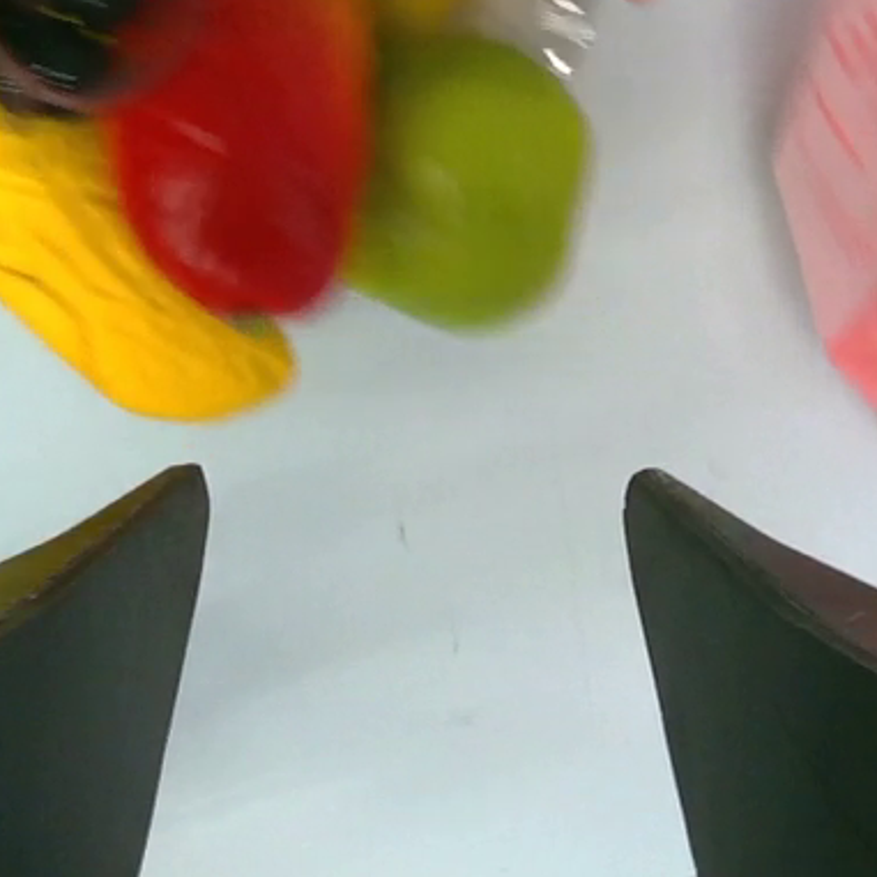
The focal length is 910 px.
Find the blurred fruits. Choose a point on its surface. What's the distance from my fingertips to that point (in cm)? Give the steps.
Where the fingertips would meet: pixel (415, 465), depth ≈ 14.9 cm
Blurred fruits: pixel (240, 95), depth ≈ 18.2 cm
Ahead = object depth - fingertip depth = 18.2 - 14.9 = 3.3 cm
Right of the fingertips ≈ -3.5 cm
Down from the fingertips ≈ -7.0 cm
Total distance = √(ahead² + right² + down²) = √(3.3² + (-3.5)² + (-7.0)²) = 8.5 cm
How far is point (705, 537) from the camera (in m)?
0.11
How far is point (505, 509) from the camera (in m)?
0.36
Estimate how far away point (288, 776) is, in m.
0.39
